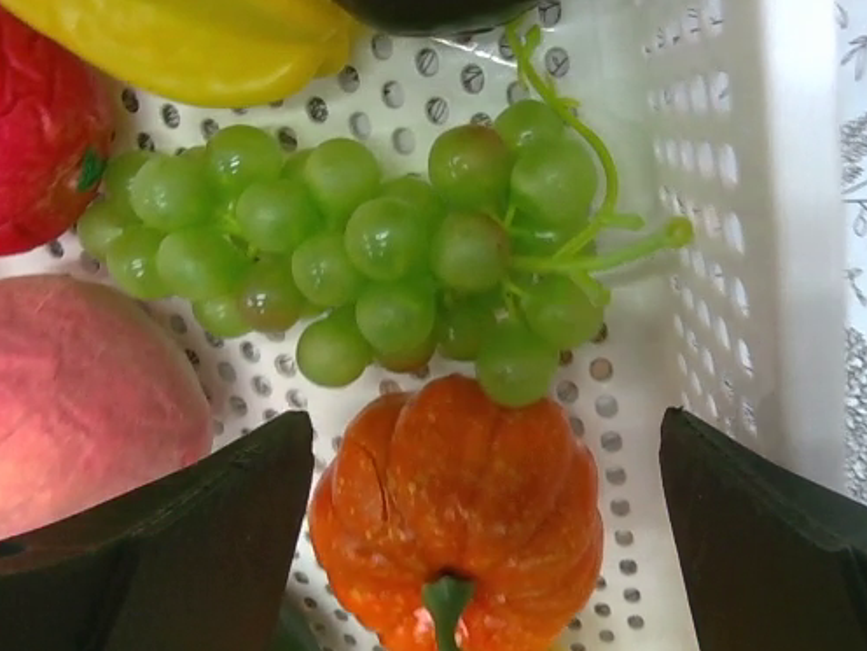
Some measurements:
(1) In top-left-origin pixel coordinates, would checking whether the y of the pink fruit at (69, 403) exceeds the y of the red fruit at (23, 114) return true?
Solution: yes
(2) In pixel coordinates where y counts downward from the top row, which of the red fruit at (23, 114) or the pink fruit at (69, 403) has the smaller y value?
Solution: the red fruit
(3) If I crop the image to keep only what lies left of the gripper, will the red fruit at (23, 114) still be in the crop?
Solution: yes
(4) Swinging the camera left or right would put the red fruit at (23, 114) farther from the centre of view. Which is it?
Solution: right
